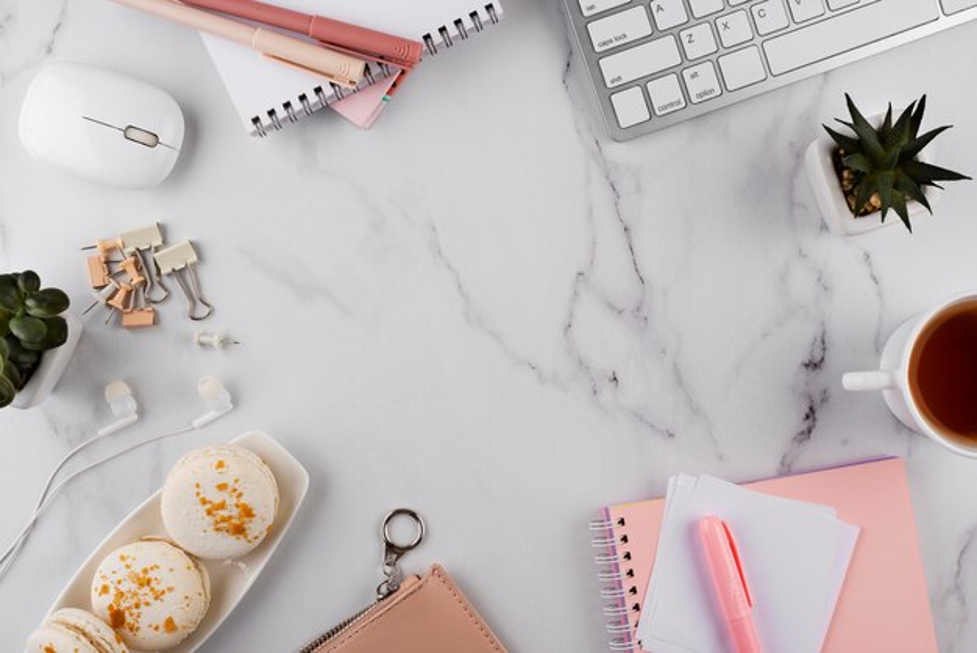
At what distance from the camera does the key ring appear? (in cm) A rough figure will do. Return JSON.
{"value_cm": 79}

From the camera, how far is the spot at pixel (587, 330)? (in cm) A rough figure will do. Return JSON.
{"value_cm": 79}

Camera-to-white ceramic pot seen at (837, 196) range? (in cm) A rough figure will do. Return JSON.
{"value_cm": 76}

How far does the camera sit from the keyboard key seen at (640, 61)? (in cm) A rough figure will do. Return JSON.
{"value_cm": 77}

So how far away from us is the white computer mouse in this picture? (in cm) A rough figure will do. Return JSON.
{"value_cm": 75}

depth of the macaron seen at (219, 502)
(in cm) A rough figure will do. Return JSON.
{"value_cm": 75}

Determine the distance from the macaron seen at (219, 502) to the key ring seen at (397, 550). (in cm) A rough figure will do. Return JSON.
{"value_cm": 10}

